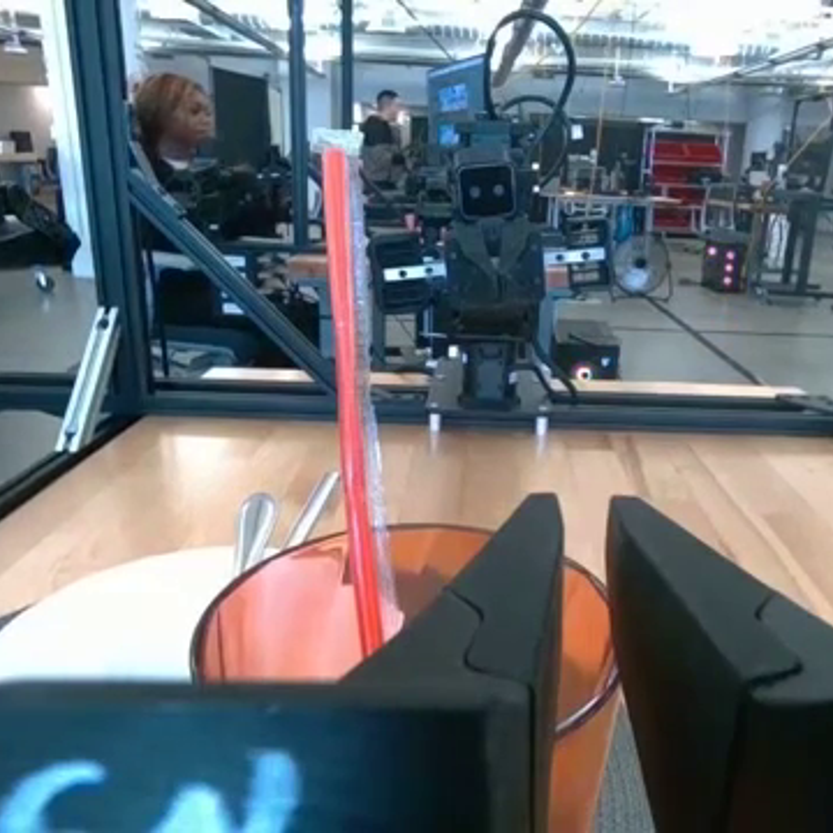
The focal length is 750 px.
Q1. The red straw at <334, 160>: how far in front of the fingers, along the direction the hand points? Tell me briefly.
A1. The approach-axis offset between the TCP and the red straw at <334, 160> is 12.0 cm.

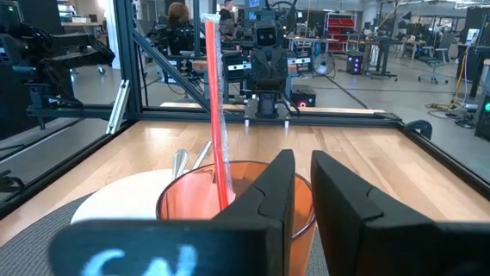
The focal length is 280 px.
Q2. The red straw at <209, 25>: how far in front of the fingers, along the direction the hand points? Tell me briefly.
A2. The approach-axis offset between the TCP and the red straw at <209, 25> is 11.9 cm.

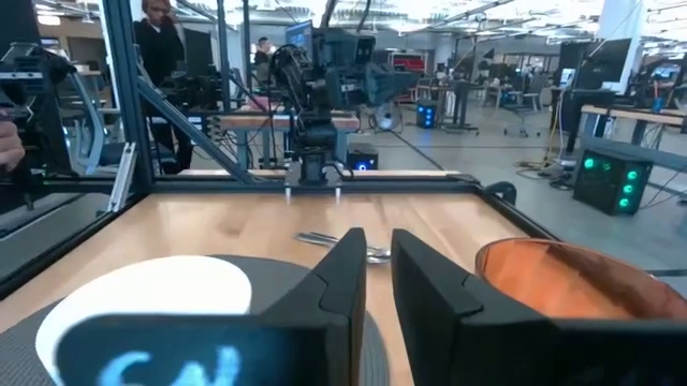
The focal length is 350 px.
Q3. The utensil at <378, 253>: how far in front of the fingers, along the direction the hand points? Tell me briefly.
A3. The approach-axis offset between the TCP and the utensil at <378, 253> is 35.6 cm.

